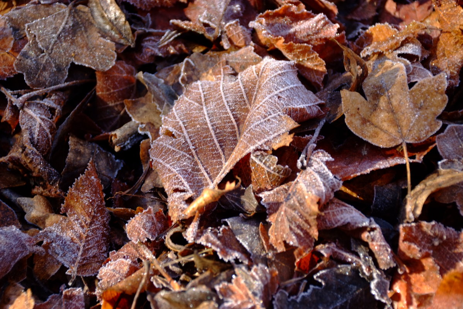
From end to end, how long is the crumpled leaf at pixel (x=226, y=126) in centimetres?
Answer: It comes to about 8.6 centimeters.
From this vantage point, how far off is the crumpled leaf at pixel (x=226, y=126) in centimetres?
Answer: That's 22.4 centimeters.
